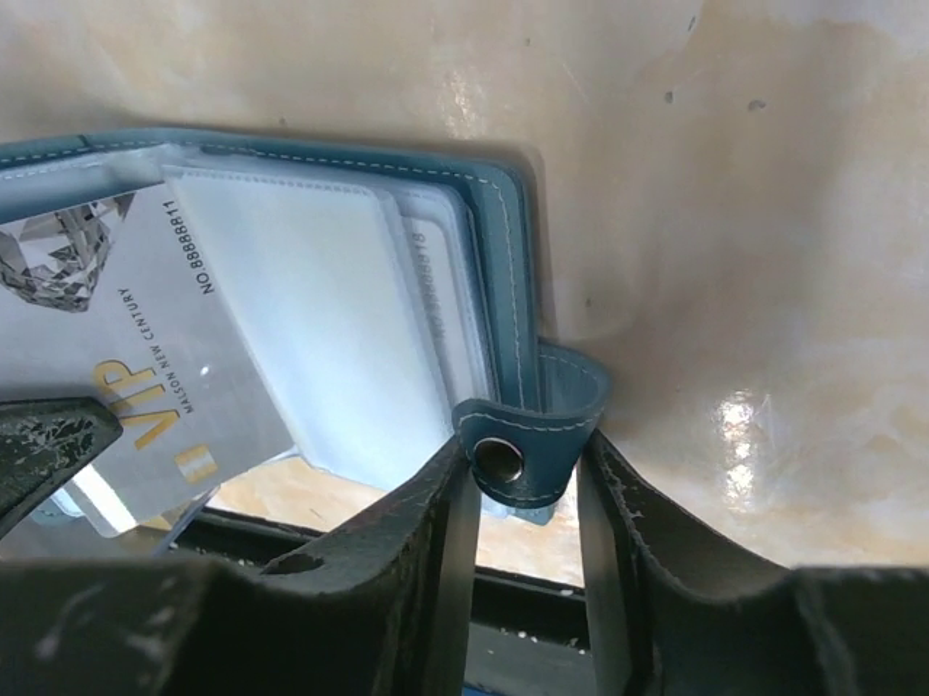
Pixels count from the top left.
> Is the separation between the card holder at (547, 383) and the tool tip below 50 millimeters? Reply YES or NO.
YES.
